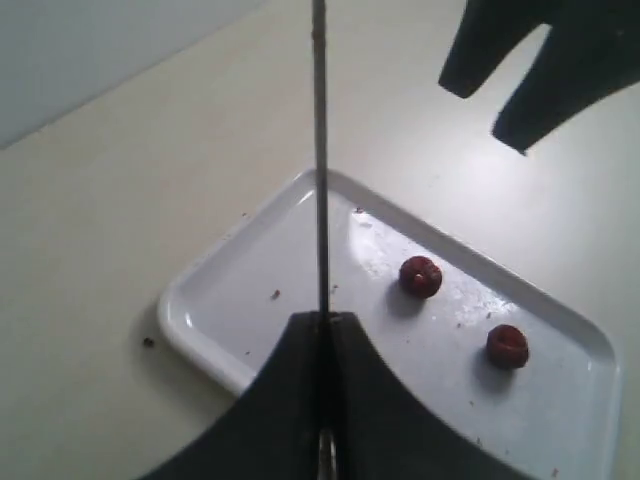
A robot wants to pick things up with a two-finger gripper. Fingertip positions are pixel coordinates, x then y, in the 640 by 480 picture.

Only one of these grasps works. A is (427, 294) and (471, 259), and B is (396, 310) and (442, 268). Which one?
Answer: B

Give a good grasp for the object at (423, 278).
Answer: [[368, 271], [464, 297]]

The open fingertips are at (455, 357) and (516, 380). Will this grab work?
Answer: No

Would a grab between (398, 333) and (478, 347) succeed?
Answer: No

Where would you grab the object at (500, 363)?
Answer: [[469, 351], [530, 355]]

